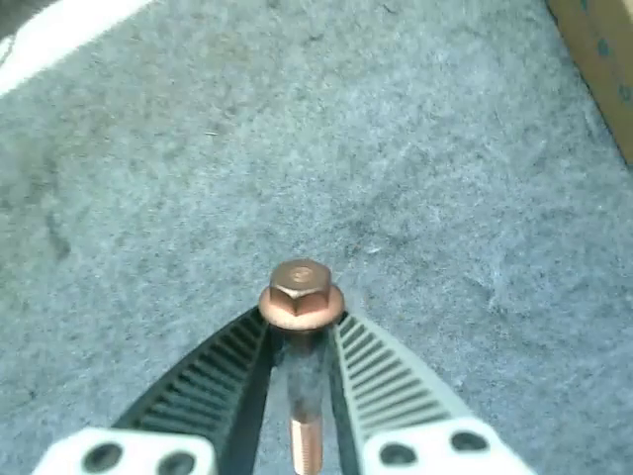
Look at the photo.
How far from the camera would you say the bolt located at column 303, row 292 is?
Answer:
104 mm
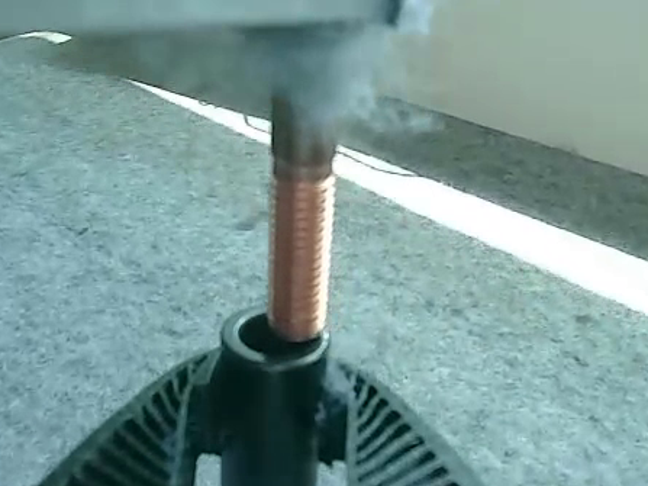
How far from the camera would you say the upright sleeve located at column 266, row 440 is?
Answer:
111 mm
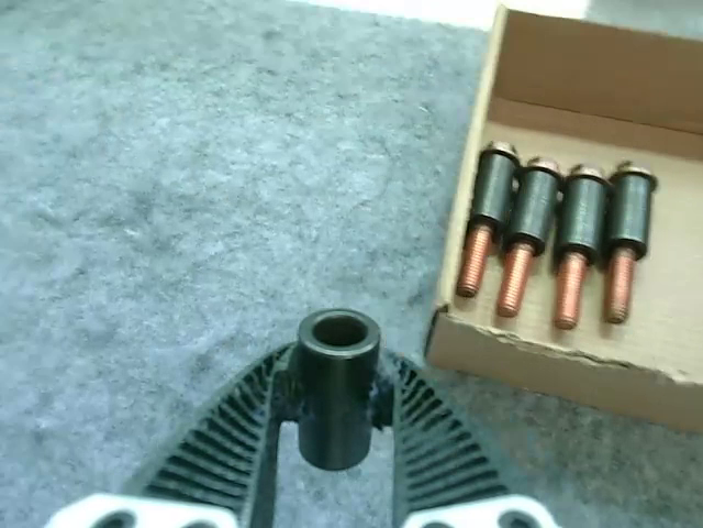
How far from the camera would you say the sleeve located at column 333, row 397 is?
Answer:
111 mm
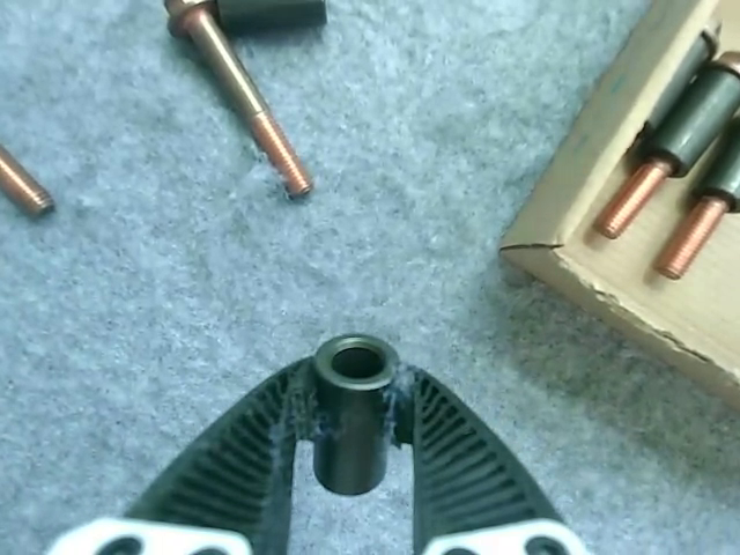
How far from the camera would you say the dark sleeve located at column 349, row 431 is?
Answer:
117 mm
